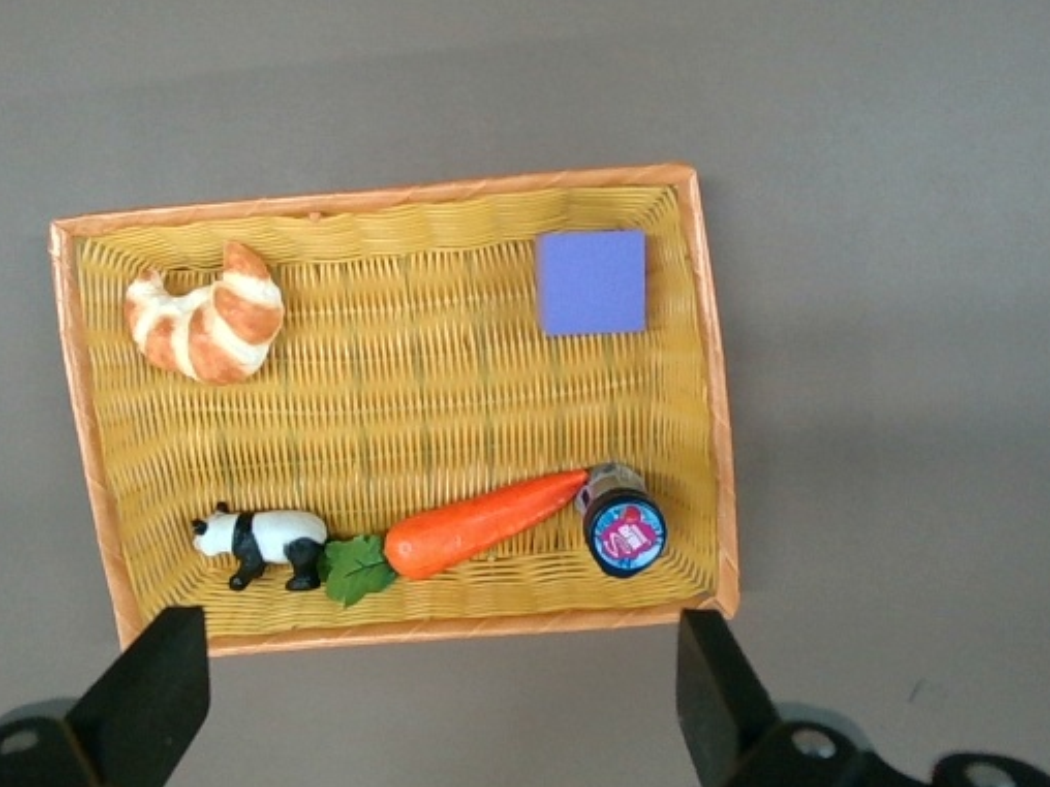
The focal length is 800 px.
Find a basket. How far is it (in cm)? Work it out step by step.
Position in the image: (414, 391)
Opposite edges: (81, 445), (723, 387)
Size in pixels = √((723 − 81)² + (445 − 387)²) = 645 px
True size ≈ 39.7 cm
Depth = focal length × true size / size in pixels = 800 × 39.7 / 645 = 49.2 cm
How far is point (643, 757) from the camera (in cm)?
57.5
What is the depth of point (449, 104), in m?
0.533
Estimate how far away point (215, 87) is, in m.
0.533
